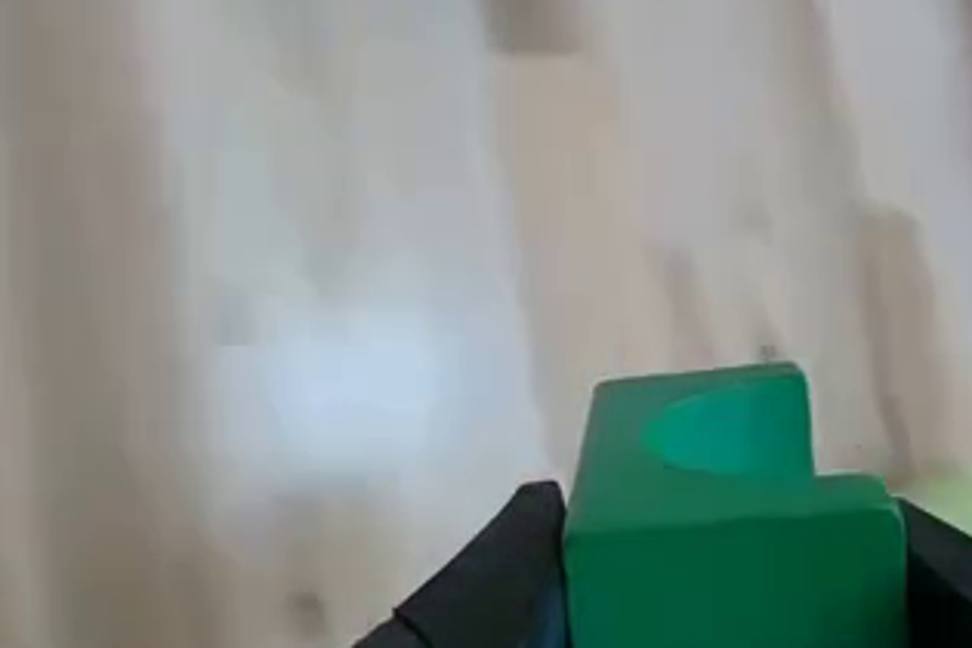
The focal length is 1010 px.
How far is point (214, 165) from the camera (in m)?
0.260
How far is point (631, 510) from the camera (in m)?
0.090
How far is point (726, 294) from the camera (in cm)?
32.6
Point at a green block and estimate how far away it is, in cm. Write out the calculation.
Location: (723, 612)
Edges: (573, 612), (904, 579)
Size in pixels = √((904 − 573)² + (612 − 579)²) = 333 px
True size ≈ 2.9 cm
Depth = focal length × true size / size in pixels = 1010 × 2.9 / 333 = 8.8 cm
